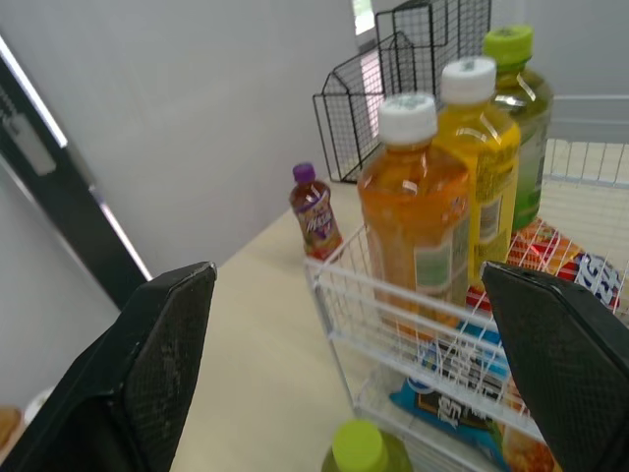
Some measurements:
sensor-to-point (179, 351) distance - 7.5 centimetres
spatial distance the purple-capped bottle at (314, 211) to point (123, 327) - 46.6 centimetres
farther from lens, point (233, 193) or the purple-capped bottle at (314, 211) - point (233, 193)
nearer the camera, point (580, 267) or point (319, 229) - point (580, 267)
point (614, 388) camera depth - 6.1 centimetres
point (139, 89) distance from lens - 63.8 centimetres
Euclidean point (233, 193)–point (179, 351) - 78.4 centimetres
